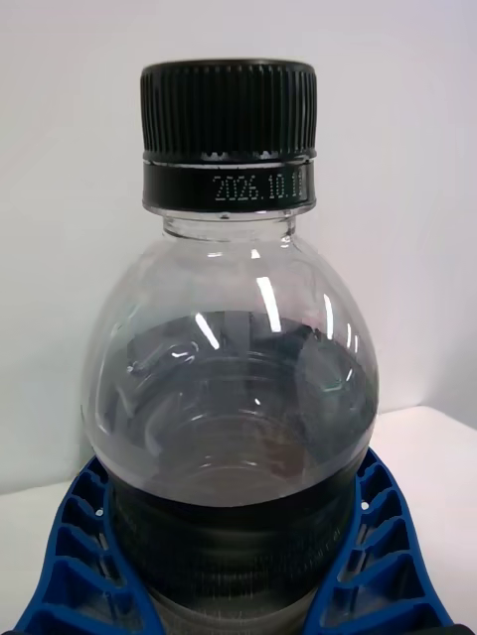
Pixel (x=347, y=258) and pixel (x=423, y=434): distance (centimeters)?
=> roughly 45.3 centimeters
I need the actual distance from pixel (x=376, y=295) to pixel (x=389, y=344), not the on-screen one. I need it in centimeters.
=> roughly 13.9 centimeters
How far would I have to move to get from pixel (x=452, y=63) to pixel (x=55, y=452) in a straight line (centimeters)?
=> roughly 79.8 centimeters
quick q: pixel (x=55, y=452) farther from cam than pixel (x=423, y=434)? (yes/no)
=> no
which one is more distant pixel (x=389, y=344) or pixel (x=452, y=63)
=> pixel (x=389, y=344)
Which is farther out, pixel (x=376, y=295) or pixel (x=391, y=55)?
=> pixel (x=376, y=295)
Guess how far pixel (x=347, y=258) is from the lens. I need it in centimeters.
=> roughly 63.3 centimeters
